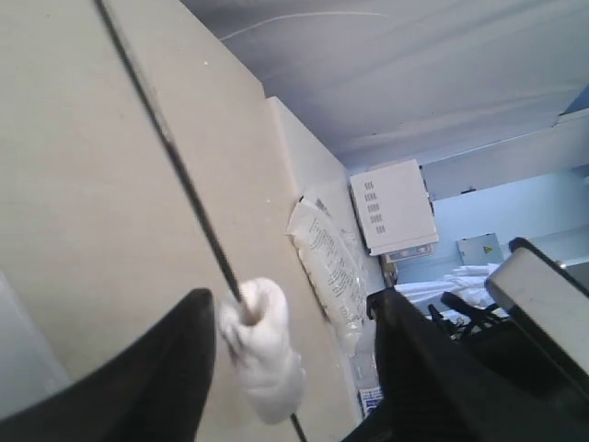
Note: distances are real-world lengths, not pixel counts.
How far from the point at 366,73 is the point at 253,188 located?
0.67 meters

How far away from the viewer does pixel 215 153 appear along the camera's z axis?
0.56 meters

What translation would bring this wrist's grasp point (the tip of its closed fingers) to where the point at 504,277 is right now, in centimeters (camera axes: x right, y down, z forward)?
(9.4, 0.3, 8.8)

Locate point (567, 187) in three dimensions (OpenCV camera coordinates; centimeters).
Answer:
(260.8, -12.1, 436.3)

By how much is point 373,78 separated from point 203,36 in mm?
676

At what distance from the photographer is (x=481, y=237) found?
15.184ft

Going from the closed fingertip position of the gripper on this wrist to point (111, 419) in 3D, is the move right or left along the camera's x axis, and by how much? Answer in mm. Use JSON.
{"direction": "left", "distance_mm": 27}

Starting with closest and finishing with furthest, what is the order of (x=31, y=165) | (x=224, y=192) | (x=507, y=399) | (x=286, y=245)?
(x=507, y=399)
(x=31, y=165)
(x=224, y=192)
(x=286, y=245)

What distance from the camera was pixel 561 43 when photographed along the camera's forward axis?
1.30 metres

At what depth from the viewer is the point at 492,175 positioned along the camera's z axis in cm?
370.4

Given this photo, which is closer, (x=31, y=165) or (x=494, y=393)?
(x=494, y=393)

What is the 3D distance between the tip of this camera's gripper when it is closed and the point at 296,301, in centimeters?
58.5

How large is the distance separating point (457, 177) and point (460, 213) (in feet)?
3.57

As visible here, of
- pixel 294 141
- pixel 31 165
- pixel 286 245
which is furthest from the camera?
pixel 294 141

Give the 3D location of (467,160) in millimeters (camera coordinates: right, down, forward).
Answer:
(1281, -289, 3348)

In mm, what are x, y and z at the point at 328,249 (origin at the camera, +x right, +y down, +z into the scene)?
(59, 84, 780)

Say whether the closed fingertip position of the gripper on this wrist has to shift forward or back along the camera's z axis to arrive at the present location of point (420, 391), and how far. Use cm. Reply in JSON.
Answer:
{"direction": "back", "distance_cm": 3.4}

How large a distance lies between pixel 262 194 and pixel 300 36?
0.45m

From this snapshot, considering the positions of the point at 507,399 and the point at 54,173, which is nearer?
the point at 507,399

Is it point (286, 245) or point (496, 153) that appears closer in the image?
point (286, 245)

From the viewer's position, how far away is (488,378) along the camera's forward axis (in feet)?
0.26

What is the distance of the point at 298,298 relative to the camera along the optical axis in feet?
2.30

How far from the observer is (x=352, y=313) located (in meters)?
0.80

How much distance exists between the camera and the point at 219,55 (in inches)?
27.40

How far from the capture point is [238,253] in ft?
1.77

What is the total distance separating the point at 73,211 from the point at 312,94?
0.99 metres

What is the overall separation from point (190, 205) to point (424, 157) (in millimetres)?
1778
